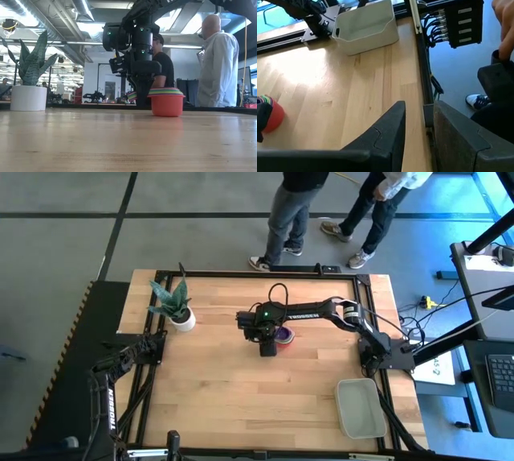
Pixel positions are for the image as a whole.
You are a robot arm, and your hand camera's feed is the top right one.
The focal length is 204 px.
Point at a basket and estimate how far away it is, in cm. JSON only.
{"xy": [366, 26], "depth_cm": 71.1}
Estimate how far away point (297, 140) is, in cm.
48.7
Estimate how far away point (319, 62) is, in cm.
67.3
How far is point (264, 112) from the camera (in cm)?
42.0
